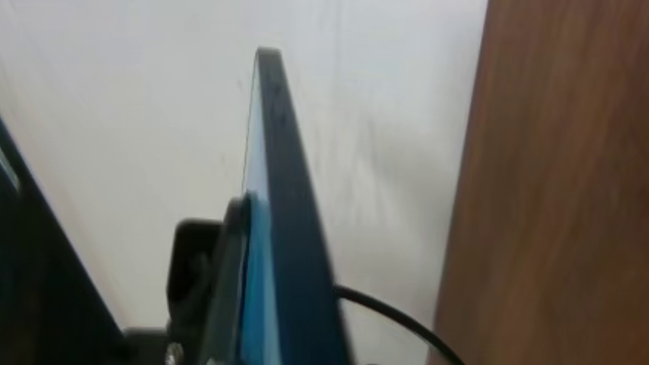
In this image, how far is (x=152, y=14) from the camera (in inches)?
13.02

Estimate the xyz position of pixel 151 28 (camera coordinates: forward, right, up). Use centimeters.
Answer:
(33.6, -11.8, 10.5)

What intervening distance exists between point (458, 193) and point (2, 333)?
1357mm

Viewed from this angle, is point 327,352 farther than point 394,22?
No

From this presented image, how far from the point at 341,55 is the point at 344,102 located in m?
0.042

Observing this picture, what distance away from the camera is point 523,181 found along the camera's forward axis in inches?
16.34

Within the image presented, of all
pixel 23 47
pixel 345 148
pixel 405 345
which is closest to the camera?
pixel 23 47

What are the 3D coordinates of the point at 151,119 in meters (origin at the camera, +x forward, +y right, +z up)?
(0.376, -0.133, 0.048)

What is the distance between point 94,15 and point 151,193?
0.152 meters

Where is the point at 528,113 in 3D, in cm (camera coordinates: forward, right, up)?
(39.0, 15.7, 5.3)

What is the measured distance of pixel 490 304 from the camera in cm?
51.8

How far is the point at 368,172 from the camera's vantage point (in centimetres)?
47.2

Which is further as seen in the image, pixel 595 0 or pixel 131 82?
pixel 131 82

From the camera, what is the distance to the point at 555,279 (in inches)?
15.65

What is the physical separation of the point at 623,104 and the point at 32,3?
366 millimetres

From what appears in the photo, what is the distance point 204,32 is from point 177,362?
0.254m

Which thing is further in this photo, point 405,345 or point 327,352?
point 405,345

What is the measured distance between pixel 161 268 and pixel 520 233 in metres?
0.332

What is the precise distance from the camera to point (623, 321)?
0.333 metres

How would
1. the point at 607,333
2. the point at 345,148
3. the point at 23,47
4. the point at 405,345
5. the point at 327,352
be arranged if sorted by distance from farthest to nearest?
the point at 405,345 → the point at 345,148 → the point at 607,333 → the point at 23,47 → the point at 327,352

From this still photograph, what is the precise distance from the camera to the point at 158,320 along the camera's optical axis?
1.670ft

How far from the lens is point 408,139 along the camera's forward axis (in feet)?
1.513

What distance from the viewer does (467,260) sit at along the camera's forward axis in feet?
1.803
